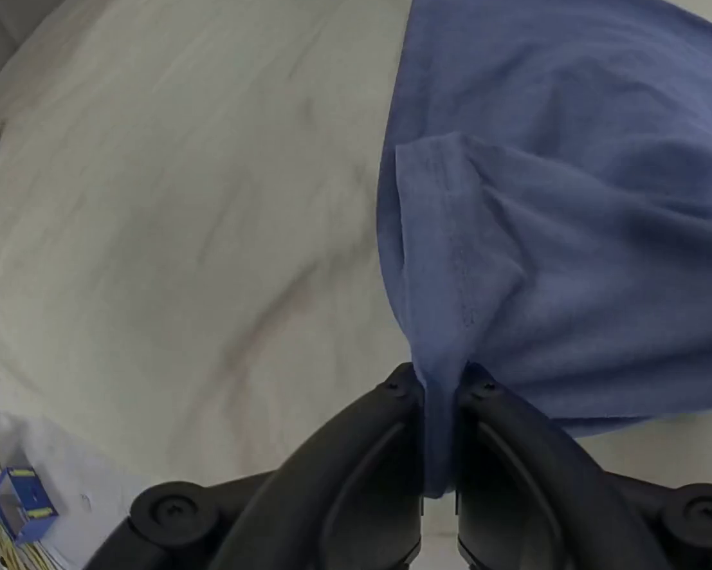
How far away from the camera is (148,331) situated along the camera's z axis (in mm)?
166

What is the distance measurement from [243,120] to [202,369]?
14.0 centimetres

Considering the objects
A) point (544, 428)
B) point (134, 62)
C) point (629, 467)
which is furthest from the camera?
point (134, 62)

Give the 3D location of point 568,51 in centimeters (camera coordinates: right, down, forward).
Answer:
(14.0, -15.6, 18.0)

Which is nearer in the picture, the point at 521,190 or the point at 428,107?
the point at 521,190

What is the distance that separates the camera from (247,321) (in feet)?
0.532

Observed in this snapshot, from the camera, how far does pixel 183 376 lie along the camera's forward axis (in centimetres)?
15.8

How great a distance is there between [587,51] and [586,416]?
9.14 inches

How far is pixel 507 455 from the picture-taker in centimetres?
6.7

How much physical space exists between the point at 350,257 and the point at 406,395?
3.34 inches

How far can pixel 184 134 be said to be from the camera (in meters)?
0.203

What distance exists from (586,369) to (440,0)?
26.9cm

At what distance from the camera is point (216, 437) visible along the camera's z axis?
149 millimetres

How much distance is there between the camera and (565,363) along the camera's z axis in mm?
121

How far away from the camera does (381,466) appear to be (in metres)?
0.076

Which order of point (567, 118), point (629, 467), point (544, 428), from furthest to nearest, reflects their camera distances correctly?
point (567, 118) > point (629, 467) > point (544, 428)

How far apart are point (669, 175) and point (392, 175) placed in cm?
15.5

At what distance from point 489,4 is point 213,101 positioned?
0.706ft

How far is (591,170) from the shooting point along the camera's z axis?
0.151 metres

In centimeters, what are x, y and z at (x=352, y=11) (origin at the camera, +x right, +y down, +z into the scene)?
(-1.3, -20.3, 22.4)

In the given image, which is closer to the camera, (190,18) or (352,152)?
(352,152)

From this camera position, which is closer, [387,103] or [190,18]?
[387,103]

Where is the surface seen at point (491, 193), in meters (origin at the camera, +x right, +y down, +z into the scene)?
(0.058, -0.039, 0.146)
